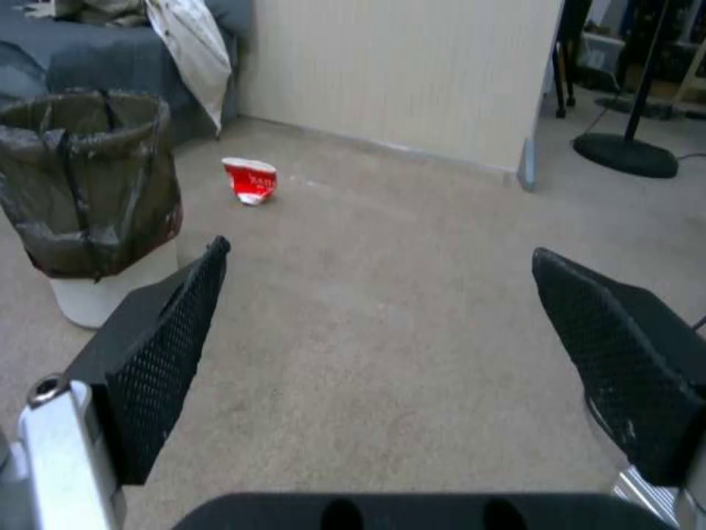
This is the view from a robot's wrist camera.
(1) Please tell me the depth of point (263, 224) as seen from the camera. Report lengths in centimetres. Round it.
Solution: Close to 91 cm.
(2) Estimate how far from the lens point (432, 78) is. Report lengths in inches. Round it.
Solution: It's about 51 in away.
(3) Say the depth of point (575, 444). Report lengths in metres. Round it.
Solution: Close to 0.50 m.
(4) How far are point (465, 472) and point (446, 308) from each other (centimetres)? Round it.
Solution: Looks like 29 cm.
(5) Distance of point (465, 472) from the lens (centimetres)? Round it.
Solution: It's roughly 46 cm from the lens.
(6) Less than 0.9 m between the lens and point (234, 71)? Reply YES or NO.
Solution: NO
